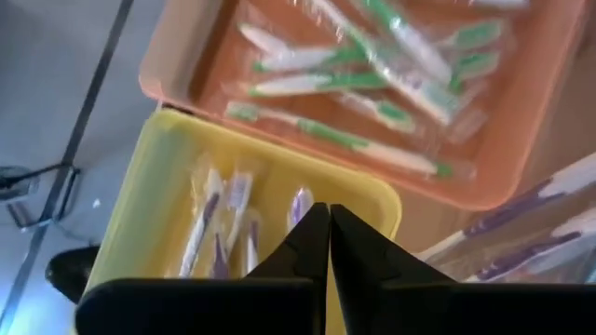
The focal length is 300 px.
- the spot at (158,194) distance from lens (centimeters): 25
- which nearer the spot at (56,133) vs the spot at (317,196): spot at (317,196)
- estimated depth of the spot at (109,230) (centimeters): 24
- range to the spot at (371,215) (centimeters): 23
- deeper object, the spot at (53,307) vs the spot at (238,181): spot at (53,307)
